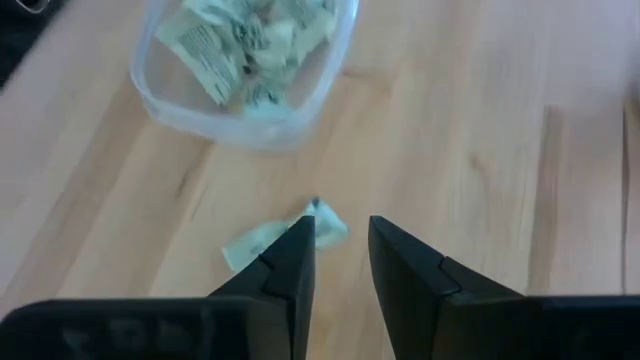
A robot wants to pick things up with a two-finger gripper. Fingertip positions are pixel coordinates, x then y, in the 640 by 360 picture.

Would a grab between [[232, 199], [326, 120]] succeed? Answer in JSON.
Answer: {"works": false, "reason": "slips"}

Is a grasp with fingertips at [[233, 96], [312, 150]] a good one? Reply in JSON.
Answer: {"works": true}

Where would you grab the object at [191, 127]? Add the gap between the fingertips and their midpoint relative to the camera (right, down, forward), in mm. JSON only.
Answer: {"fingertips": [[208, 172], [268, 81]], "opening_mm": 60, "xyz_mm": [-41, -29, 172]}

